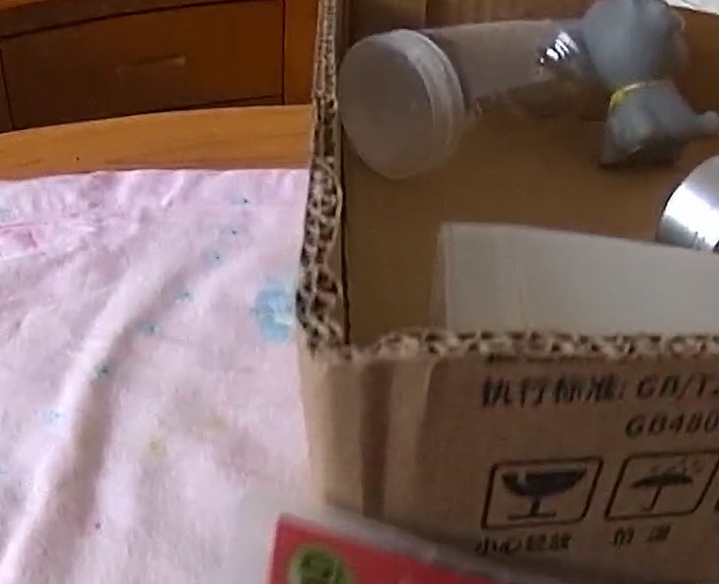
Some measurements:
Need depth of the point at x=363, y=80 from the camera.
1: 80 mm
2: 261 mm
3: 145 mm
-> 2
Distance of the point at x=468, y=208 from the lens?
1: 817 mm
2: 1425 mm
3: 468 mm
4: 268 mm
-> 4
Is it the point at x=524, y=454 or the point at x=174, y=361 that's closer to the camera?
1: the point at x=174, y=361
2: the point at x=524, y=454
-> 2
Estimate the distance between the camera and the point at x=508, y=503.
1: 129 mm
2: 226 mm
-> 1
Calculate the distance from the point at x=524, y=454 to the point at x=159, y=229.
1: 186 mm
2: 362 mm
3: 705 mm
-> 1
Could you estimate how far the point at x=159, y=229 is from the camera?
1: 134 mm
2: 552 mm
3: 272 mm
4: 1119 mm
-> 3
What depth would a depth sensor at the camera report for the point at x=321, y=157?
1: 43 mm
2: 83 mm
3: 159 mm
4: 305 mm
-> 3
